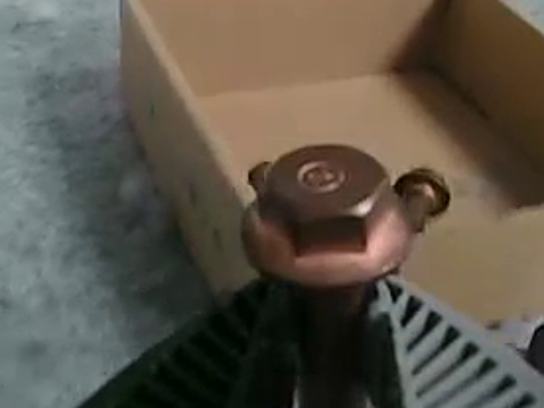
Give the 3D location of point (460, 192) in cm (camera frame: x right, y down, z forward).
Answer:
(7.3, -0.4, 33.8)

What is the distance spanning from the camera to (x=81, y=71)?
1.230 ft

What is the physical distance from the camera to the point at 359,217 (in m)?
0.107

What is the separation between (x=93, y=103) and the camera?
14.06 inches

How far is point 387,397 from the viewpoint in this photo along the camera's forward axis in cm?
10.3

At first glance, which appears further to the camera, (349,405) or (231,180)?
(231,180)

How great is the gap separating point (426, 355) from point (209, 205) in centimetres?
17.4

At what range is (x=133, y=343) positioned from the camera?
0.264 meters

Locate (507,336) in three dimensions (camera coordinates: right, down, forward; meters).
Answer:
(0.074, 0.042, 0.278)

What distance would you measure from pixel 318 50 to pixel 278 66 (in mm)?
18

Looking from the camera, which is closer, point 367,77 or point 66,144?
point 66,144

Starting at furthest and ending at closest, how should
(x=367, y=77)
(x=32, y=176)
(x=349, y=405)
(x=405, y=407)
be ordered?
(x=367, y=77) > (x=32, y=176) > (x=349, y=405) > (x=405, y=407)

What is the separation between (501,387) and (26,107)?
0.287m

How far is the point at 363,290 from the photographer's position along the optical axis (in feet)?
0.371

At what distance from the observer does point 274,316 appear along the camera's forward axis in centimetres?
11.8

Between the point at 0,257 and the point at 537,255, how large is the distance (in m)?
0.163

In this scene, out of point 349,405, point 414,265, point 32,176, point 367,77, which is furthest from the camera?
point 367,77

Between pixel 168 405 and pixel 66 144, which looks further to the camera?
pixel 66 144

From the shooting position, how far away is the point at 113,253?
0.961ft

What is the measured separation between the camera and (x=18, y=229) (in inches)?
11.67

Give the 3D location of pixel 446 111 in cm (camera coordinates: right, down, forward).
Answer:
(7.6, -4.0, 38.1)

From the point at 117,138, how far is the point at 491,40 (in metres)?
0.162

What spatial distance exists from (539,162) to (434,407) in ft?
0.916
